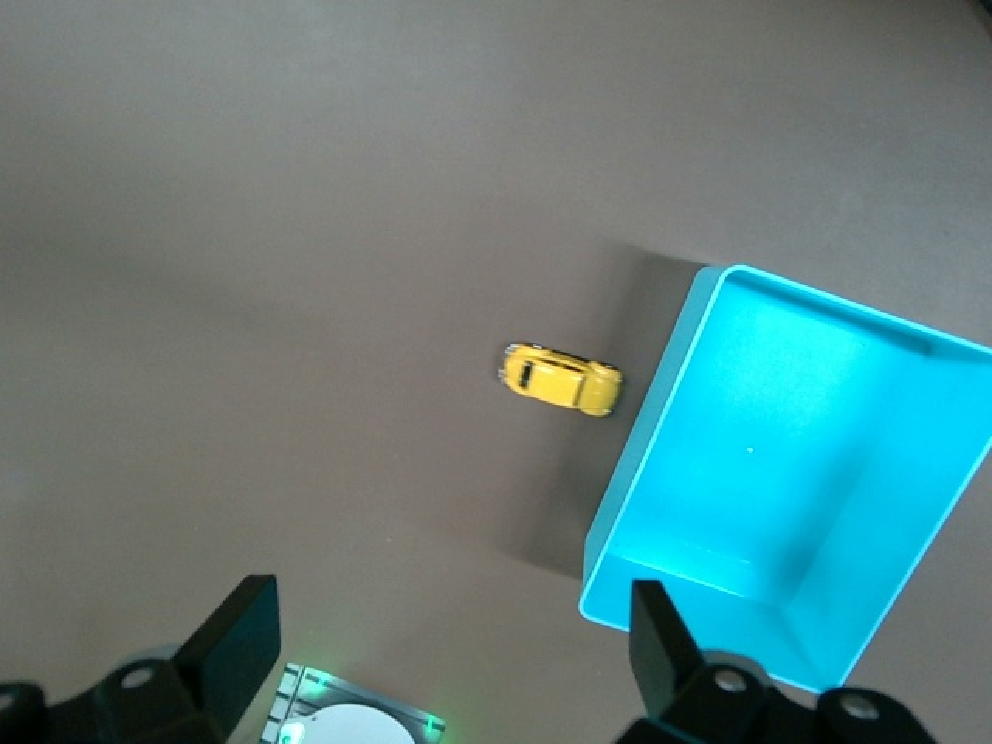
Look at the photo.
remaining gripper advance to the bin @ (645, 450) = 28.5 centimetres
the bin @ (645, 450) sideways correction = right by 12.3 centimetres
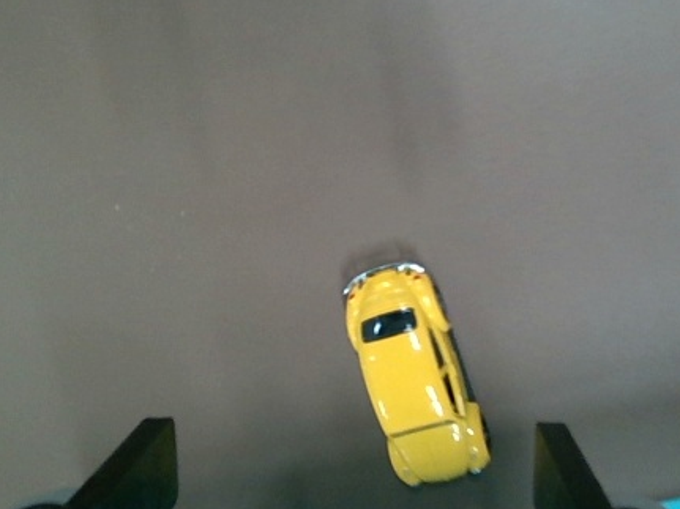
remaining gripper advance to the car = 10.7 centimetres
the car sideways correction = right by 1.7 centimetres
